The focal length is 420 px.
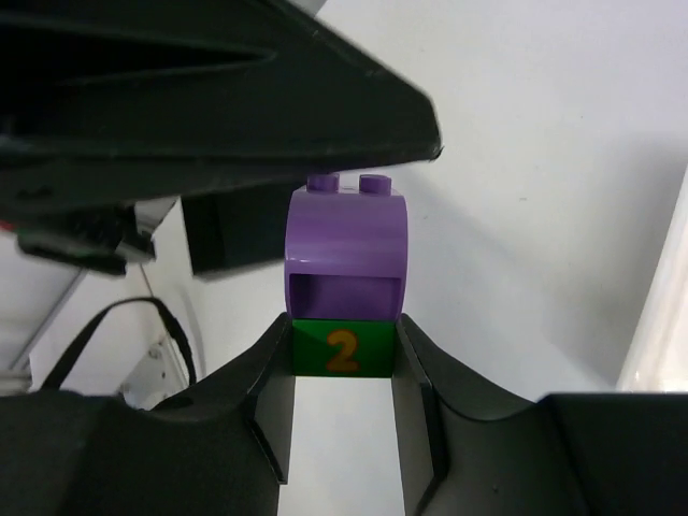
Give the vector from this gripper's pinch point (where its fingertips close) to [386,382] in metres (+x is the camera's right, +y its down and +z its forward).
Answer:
(0.029, 0.069, 0.173)

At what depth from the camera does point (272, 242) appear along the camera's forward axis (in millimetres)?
175

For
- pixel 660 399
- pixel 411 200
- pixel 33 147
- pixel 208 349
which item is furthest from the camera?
pixel 208 349

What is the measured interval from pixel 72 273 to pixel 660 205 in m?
0.74

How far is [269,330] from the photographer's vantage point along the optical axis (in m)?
0.12

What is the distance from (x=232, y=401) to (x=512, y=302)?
0.25m

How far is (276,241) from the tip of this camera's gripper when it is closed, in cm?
4.9

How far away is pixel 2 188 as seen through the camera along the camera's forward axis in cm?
7.3

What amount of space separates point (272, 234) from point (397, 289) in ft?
0.24

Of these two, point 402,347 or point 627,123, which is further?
point 627,123

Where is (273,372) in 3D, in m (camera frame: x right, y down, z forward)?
(-0.018, 0.025, 0.096)

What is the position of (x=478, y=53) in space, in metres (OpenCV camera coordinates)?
(0.105, -0.173, 0.347)

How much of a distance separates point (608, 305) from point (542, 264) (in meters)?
0.05

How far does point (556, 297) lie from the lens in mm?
272

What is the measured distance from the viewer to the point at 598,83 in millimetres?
289

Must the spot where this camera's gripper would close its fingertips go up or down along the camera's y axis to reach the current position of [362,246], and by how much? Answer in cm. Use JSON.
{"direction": "up", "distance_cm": 2.6}

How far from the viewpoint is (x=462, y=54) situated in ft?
1.16

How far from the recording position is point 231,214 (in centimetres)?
17.6

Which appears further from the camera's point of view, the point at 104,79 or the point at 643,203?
the point at 643,203

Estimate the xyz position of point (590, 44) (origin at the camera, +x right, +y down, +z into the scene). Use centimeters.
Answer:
(17.1, -15.6, 29.9)

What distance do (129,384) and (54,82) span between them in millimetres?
482

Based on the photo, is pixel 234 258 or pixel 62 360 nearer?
pixel 234 258

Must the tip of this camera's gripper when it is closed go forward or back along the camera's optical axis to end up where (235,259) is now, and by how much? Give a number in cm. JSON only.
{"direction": "forward", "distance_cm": 2.4}

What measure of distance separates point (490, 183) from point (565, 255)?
0.08 meters

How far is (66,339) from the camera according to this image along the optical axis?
588mm

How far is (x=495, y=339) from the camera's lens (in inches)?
11.27

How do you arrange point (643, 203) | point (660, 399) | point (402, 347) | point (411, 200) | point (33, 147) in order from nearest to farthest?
point (660, 399)
point (33, 147)
point (402, 347)
point (643, 203)
point (411, 200)
